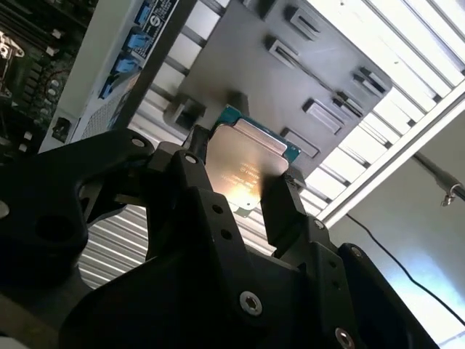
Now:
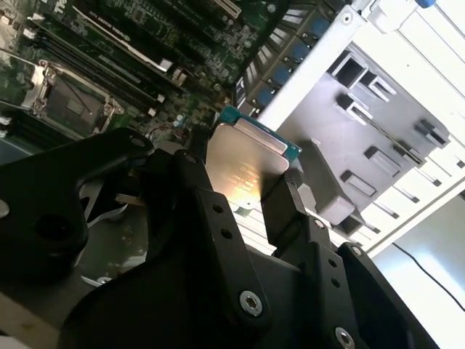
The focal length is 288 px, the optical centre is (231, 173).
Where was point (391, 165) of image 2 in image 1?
[333, 121]
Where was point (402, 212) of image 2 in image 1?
[353, 179]
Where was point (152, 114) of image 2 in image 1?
[51, 54]
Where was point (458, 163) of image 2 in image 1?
[409, 122]
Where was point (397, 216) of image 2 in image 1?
[349, 183]
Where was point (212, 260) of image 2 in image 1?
on the gripper
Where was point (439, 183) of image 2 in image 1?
[390, 145]
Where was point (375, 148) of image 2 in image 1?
[313, 101]
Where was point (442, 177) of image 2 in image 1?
[392, 137]
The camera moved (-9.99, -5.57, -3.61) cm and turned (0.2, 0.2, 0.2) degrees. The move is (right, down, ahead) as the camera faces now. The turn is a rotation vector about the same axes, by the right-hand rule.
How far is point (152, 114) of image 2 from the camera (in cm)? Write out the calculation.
In image 1: (51, 54)
Lens distortion: small
Corrected for the turn = (51, 54) rotated by (-0.2, -0.2, -0.2) degrees = (49, 56)
Shift in x = 49 - 152 = -103 px
Pixels from centre = 49 - 231 = -182 px
Depth = (focal length × move right - pixels from centre × move ahead) / shift = (288 × (-9.99) - (-182) × (-3.61)) / (-103) = (-2877.12 - 657.02) / (-103) = -3534.14 / (-103) = 34.3 cm
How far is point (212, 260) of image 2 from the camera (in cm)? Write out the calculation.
In image 1: it moves with the camera, so can't triangulate
Estimated depth ≈ 6.8 cm
